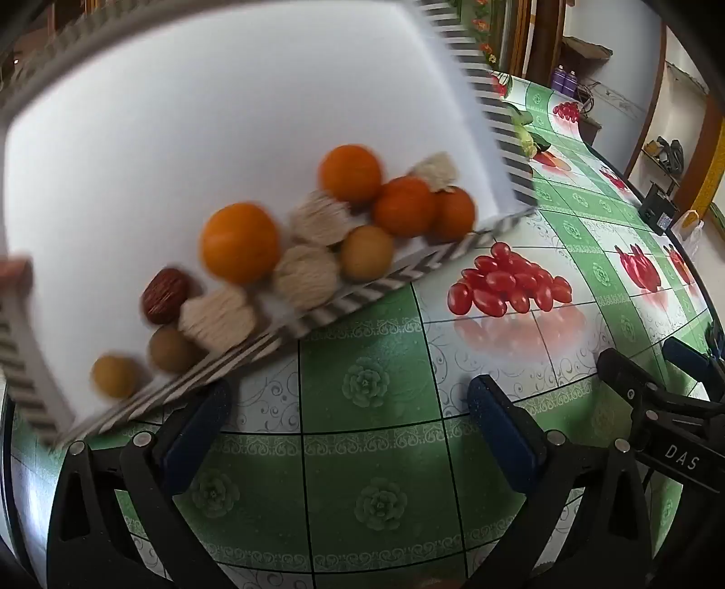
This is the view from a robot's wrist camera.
### Need the closer of pixel (x=292, y=420) and pixel (x=506, y=403) to the camera. Reply in plain English.
Comparing pixel (x=292, y=420) with pixel (x=506, y=403), the nearer to the camera is pixel (x=506, y=403).

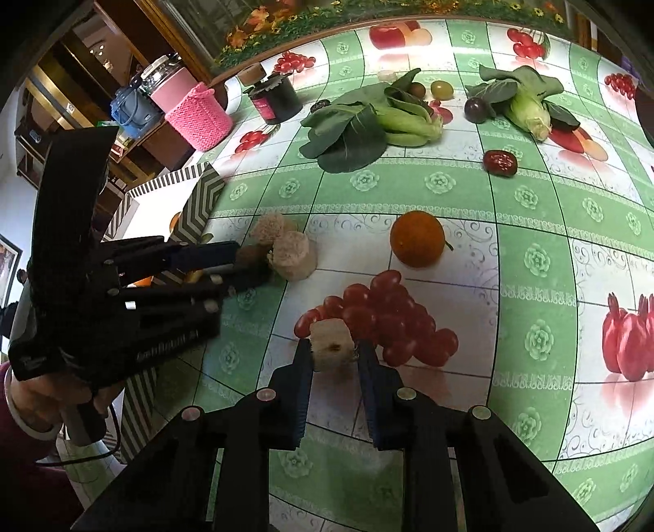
### Need the closer of pixel (x=131, y=349) and pixel (x=241, y=221) to the camera. Reply in plain English.
Comparing pixel (x=131, y=349) with pixel (x=241, y=221), the nearer to the camera is pixel (x=131, y=349).

